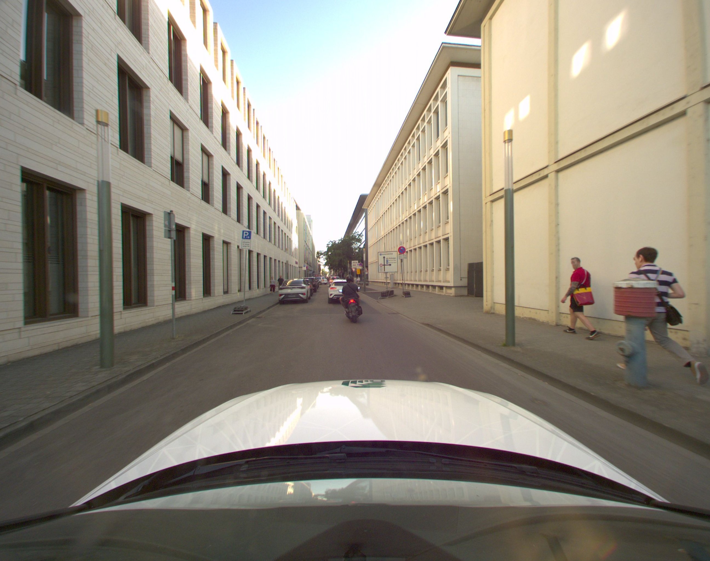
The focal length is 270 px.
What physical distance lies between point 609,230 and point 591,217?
543mm

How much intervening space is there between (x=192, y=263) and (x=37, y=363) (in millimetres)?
6884

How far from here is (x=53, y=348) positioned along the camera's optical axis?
5552mm

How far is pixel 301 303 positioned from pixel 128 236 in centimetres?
1000

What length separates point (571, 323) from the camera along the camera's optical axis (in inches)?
246

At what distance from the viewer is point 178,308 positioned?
33.4 ft

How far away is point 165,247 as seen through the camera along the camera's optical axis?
31.1ft

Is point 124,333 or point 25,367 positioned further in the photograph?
point 124,333

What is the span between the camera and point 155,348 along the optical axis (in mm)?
5968

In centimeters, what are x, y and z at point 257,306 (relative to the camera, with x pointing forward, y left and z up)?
(1498, 576, -151)

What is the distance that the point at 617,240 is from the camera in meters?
5.66

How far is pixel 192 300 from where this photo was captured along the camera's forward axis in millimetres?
11323

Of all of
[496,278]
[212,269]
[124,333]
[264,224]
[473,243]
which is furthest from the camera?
[264,224]

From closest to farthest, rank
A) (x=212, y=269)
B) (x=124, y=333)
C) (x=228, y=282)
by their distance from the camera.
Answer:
(x=124, y=333)
(x=212, y=269)
(x=228, y=282)

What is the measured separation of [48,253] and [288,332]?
5492 millimetres

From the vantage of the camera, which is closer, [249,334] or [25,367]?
[25,367]

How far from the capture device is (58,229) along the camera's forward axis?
20.6 ft

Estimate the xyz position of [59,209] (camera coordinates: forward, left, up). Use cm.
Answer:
(631, 715, 163)

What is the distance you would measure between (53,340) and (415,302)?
13791 mm

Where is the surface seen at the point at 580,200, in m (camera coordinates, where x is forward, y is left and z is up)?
(6.46, -5.37, 1.88)

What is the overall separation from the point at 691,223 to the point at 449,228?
44.2ft

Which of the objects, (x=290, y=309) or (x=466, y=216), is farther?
(x=466, y=216)

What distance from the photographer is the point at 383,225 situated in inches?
1498
